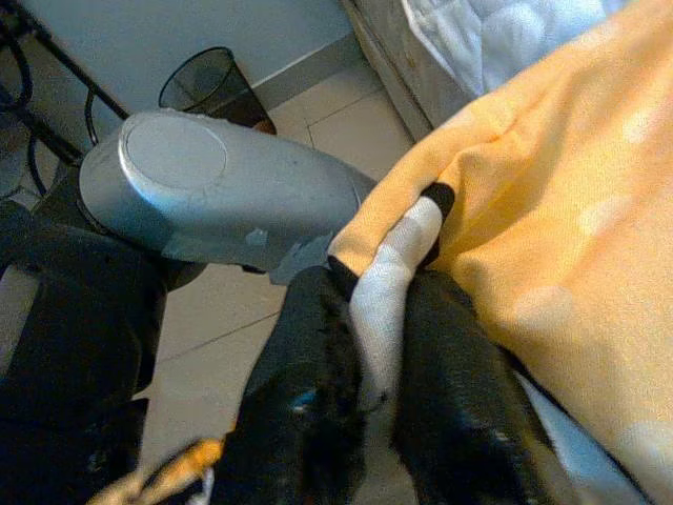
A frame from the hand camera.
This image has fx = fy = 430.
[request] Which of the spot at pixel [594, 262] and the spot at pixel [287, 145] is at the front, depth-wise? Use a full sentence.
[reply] Of the spot at pixel [594, 262] and the spot at pixel [287, 145], nearest the camera position is the spot at pixel [594, 262].
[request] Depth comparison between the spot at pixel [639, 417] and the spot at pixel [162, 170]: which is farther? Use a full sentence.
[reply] Out of the spot at pixel [639, 417] and the spot at pixel [162, 170], the one further from the camera is the spot at pixel [162, 170].
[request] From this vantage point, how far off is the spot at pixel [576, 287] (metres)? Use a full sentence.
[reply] Looking through the camera, the spot at pixel [576, 287] is about 0.077 meters away.
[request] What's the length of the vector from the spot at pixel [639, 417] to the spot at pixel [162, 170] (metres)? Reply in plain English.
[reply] Straight-line distance, the spot at pixel [639, 417] to the spot at pixel [162, 170]: 0.182 meters.
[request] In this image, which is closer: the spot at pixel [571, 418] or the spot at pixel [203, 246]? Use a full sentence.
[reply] Of the two, the spot at pixel [571, 418] and the spot at pixel [203, 246], the one nearest the camera is the spot at pixel [571, 418].
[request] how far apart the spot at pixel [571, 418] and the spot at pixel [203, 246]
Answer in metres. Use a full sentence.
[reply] The vector from the spot at pixel [571, 418] to the spot at pixel [203, 246] has a length of 0.172 meters.
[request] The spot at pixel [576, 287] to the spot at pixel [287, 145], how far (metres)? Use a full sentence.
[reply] The segment joining the spot at pixel [576, 287] and the spot at pixel [287, 145] has a length of 0.178 meters.
